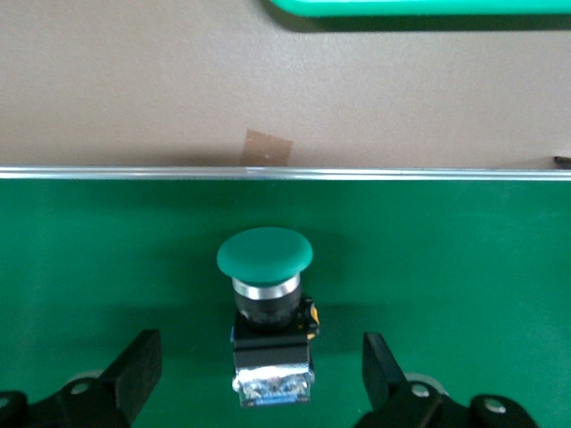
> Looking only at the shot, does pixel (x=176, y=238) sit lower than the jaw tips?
no
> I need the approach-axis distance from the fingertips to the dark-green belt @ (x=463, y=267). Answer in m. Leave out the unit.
0.008
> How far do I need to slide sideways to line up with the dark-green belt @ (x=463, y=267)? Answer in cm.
9.7 to the right
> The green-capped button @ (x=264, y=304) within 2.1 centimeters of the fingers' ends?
no
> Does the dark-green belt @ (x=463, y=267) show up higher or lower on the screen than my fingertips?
higher
